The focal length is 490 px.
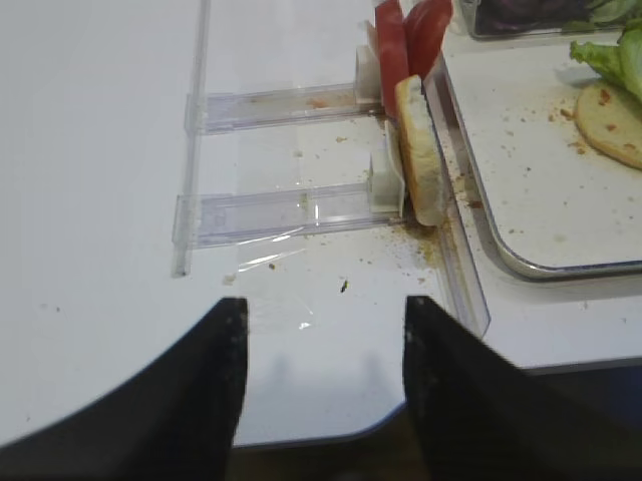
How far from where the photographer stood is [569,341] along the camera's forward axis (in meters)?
0.275

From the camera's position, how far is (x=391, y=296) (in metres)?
0.295

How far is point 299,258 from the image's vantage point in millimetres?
314

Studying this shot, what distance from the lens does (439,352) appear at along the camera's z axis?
89mm

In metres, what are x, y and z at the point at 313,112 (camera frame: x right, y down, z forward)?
(-0.007, -0.082, 0.385)

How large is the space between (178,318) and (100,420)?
23.8cm

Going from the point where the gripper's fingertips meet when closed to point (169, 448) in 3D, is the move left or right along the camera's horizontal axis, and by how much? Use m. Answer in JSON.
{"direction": "left", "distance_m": 0.021}

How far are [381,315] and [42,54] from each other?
384mm

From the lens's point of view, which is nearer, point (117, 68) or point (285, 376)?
point (285, 376)

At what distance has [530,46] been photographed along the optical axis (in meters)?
0.406

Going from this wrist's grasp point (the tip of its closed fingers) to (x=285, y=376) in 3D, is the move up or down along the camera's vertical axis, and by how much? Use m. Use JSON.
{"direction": "down", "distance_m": 0.060}

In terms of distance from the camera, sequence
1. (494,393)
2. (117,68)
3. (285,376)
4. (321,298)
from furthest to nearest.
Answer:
(117,68), (321,298), (285,376), (494,393)

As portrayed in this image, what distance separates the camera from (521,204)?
322 millimetres

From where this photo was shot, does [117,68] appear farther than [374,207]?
Yes

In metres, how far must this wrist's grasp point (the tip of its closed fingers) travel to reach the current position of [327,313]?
0.173

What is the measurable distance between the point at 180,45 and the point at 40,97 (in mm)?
124

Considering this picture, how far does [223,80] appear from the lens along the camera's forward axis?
411 millimetres

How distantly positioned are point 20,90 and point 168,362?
0.426 metres

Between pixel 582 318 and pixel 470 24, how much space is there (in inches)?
10.32

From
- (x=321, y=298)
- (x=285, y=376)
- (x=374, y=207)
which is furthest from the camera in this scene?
(x=374, y=207)

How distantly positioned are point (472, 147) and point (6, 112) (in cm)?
37.1

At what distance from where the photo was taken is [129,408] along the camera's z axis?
7.1 centimetres

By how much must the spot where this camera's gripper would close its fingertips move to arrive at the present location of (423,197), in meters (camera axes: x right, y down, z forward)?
(0.055, -0.039, 0.149)

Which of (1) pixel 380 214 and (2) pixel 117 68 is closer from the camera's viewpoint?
(1) pixel 380 214

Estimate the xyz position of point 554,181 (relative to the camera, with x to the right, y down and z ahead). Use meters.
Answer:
(0.155, -0.024, 0.331)

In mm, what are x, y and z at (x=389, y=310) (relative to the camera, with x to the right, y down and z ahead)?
(40, 55, 290)

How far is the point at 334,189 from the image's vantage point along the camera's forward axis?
342 mm
